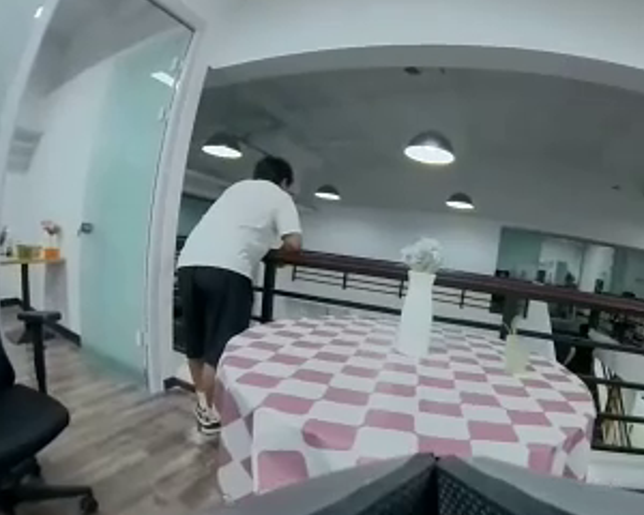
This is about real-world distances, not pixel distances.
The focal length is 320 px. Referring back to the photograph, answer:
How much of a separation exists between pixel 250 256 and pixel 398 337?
1.04 meters

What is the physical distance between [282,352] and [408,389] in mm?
338

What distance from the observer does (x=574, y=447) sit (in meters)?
0.42

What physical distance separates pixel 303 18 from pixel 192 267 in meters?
1.59

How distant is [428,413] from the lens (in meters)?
0.52

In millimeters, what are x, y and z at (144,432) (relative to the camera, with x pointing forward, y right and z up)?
(1625, -1010, -884)

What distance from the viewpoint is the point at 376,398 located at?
1.902 feet

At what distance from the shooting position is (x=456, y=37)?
1435 millimetres

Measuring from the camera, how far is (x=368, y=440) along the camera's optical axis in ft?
1.42

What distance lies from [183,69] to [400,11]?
1364mm

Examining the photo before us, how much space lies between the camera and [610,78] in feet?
3.74

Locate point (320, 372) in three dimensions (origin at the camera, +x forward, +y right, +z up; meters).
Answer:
(0.698, -0.011, -0.249)

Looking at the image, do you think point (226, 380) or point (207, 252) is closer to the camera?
point (226, 380)

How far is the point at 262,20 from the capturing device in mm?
2045

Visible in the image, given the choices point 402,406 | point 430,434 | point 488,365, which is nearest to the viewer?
point 430,434

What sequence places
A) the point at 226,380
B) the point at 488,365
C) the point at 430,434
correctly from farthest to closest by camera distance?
1. the point at 488,365
2. the point at 226,380
3. the point at 430,434

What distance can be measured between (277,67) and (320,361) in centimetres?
198.2

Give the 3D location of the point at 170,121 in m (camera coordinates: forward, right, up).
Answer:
(2.055, -0.974, 0.846)

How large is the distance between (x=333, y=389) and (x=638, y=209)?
18.530ft

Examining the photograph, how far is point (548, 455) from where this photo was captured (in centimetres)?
37.2

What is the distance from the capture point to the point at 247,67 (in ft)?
6.96

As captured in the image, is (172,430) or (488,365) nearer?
(488,365)

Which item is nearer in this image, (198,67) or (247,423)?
(247,423)
